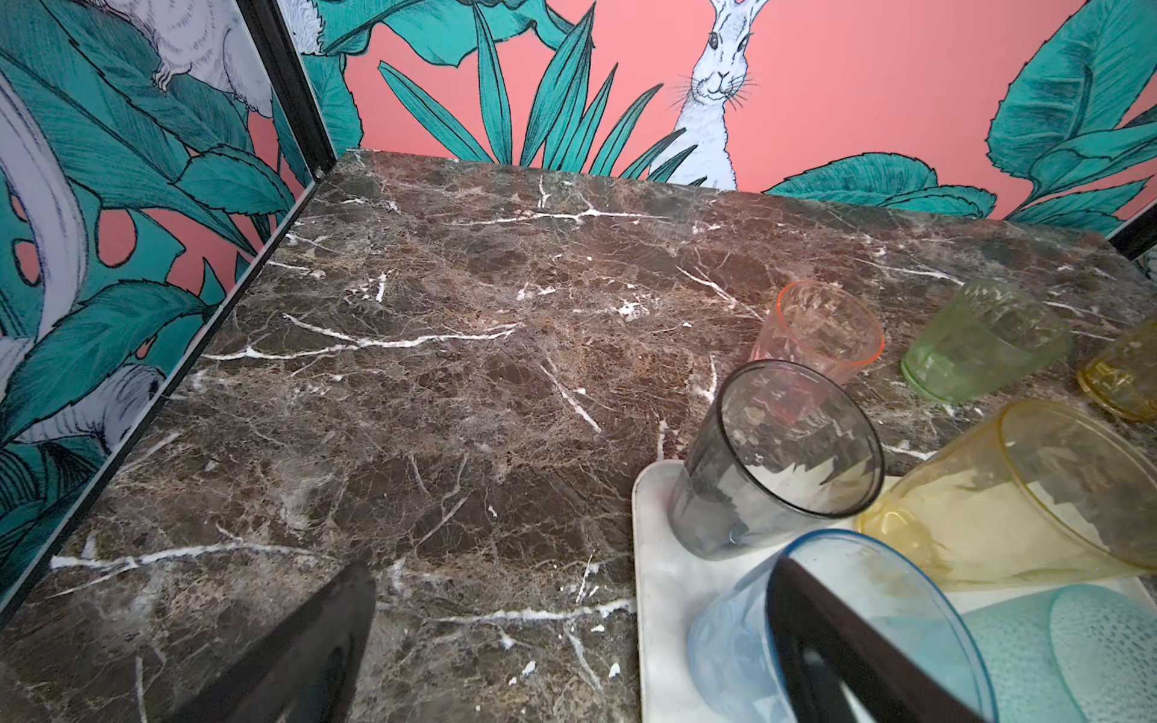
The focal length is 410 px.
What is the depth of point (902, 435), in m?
0.380
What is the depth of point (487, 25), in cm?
47.8
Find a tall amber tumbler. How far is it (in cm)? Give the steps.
Position in the image: (1030, 505)
Opposite edges: (1001, 410), (1012, 585)
Size in pixels = √((1012 - 1001)² + (585 - 410)²) = 175 px
Actual size ≈ 9.1 cm
Depth = focal length · actual size / size in pixels = 410 · 9.1 / 175 = 21.3 cm
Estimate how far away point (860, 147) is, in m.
0.555
